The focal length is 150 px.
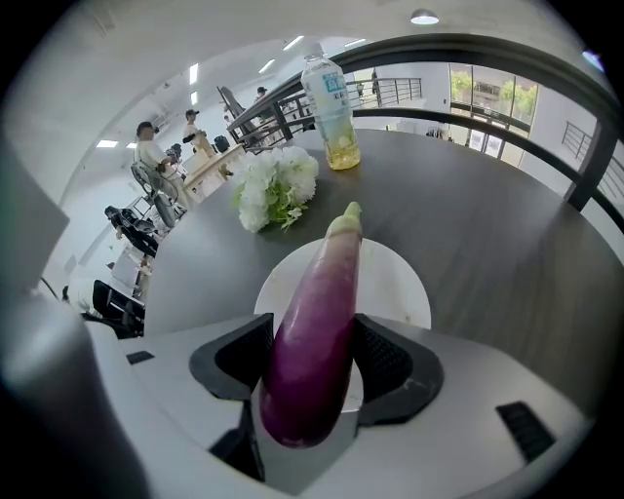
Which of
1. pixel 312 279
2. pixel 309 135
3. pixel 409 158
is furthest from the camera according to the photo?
pixel 309 135

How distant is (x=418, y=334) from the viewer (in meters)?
0.054

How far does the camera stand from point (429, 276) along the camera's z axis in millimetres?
116

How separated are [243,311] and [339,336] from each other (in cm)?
13.4

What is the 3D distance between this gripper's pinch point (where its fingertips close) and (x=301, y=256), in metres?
0.073

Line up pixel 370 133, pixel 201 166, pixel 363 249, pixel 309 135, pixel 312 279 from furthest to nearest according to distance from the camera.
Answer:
pixel 201 166 → pixel 309 135 → pixel 370 133 → pixel 363 249 → pixel 312 279

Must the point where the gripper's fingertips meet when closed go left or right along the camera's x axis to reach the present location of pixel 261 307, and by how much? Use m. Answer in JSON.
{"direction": "left", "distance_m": 0.047}

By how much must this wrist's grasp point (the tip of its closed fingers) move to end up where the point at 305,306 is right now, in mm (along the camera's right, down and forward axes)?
(3, -19, -27)

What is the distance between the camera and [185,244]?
0.323m

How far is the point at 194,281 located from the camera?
0.224 m

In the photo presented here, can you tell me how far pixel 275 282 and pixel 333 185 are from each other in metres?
0.183

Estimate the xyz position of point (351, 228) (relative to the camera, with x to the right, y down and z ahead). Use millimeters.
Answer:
(28, -13, 106)

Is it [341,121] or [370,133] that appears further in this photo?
[370,133]

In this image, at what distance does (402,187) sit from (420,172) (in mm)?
58

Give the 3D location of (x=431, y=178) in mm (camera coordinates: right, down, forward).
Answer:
(183, -104, 181)

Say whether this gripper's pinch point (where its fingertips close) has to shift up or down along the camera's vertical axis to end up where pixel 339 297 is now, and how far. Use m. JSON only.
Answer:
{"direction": "up", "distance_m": 0.023}

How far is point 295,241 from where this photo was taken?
0.196 meters

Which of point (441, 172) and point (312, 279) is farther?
point (441, 172)

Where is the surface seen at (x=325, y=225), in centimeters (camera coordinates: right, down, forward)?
(1.6, -2.7, 19.5)

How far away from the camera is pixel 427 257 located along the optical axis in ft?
0.414

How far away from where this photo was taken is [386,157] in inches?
9.76

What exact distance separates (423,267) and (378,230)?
0.064 m

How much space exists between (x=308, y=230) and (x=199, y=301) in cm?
20.5

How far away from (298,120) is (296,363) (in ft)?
3.368

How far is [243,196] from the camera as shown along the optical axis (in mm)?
199

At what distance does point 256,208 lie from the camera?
0.659 feet

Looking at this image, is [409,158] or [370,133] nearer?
[409,158]
